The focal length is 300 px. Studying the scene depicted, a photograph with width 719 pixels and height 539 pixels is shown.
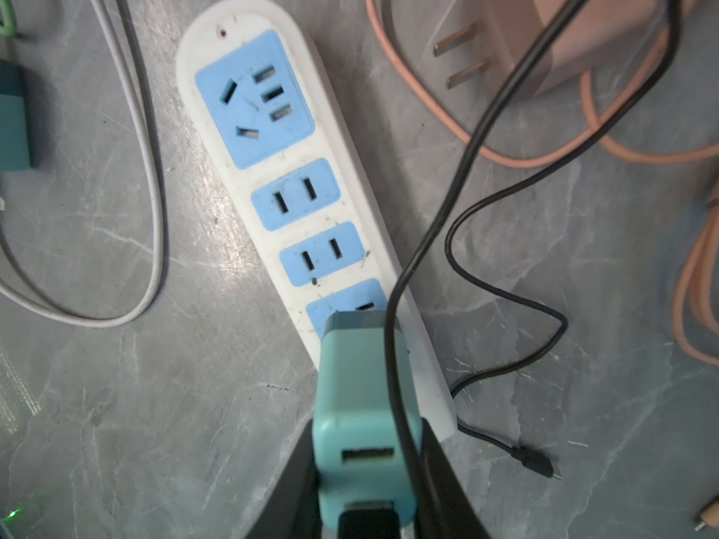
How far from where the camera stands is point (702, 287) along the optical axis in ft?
0.397

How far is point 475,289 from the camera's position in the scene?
0.501 ft

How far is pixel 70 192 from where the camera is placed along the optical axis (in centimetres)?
15.8

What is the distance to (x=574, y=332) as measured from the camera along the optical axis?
0.155 metres

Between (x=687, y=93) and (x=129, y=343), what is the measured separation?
298 millimetres

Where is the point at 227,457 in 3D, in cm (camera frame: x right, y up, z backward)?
(-8.5, -11.3, -20.1)

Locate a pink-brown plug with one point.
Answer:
[561, 44]

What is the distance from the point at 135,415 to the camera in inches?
7.77

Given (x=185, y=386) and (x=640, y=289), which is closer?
(x=640, y=289)

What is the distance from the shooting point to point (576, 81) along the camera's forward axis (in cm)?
12.1

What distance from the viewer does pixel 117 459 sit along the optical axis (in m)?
0.210

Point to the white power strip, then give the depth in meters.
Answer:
(293, 196), 0.118 meters

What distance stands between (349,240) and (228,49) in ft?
0.246

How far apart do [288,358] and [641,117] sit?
200mm

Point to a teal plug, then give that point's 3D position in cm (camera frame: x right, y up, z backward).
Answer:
(358, 396), at (0.0, -2.8, -7.3)

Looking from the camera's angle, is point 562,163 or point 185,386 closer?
point 562,163

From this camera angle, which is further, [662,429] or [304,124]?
[662,429]

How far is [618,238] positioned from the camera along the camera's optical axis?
0.455ft

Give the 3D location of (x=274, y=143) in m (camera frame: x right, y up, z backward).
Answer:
(-0.032, 0.044, -0.113)

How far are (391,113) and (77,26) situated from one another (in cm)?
14.2
